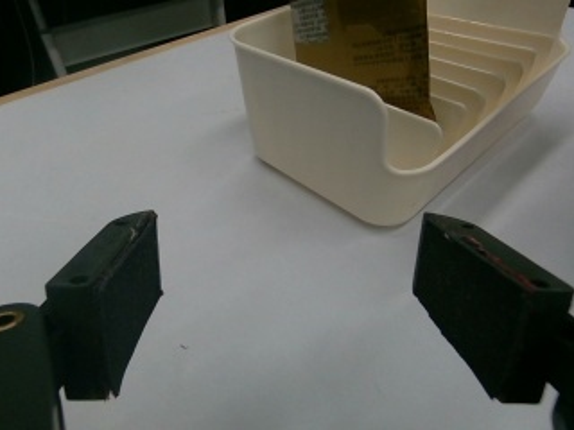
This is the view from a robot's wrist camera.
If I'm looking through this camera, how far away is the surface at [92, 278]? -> 2.6 inches
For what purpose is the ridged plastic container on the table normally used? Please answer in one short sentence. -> It is normally used to hold and organise items.
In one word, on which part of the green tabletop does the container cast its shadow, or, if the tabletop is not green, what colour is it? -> White
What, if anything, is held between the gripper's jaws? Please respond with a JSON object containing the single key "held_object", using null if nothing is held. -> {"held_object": null}
